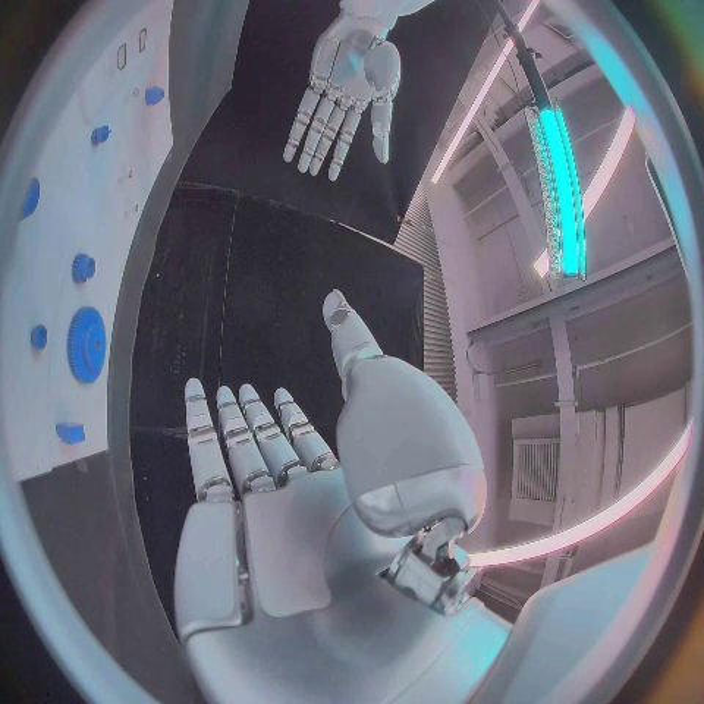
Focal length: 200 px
### Say the depth of the point at column 323, row 383. In centimetres, please.
86.2 centimeters

### The point at column 269, row 326 — depth? In centimetres, please.
77.0 centimeters

### Please report the distance between the lens and the point at column 301, row 316. In centimetres, please.
83.5 centimeters

### Which one is deeper in the image, the point at column 355, row 251 or the point at column 492, row 247?
the point at column 492, row 247

### Which is closer to the camera if you compare the point at column 170, row 364 and the point at column 505, row 238?
the point at column 170, row 364

